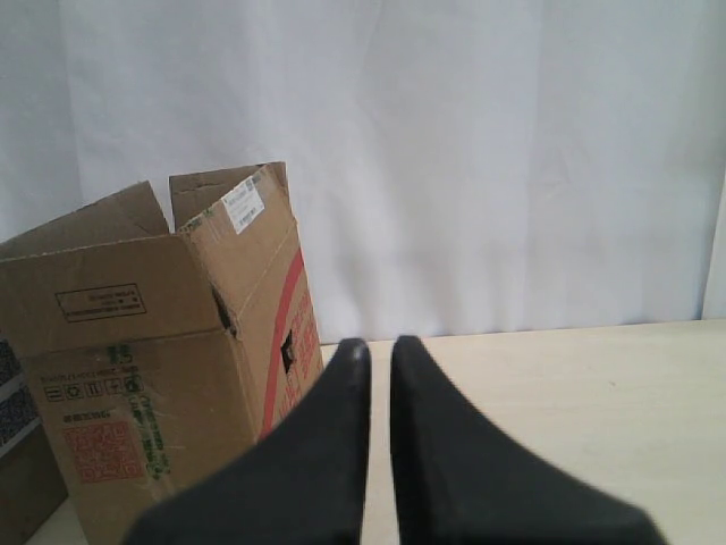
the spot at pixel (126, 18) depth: 64 centimeters
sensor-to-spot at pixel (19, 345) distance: 40 centimeters
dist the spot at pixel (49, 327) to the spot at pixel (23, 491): 21 centimeters
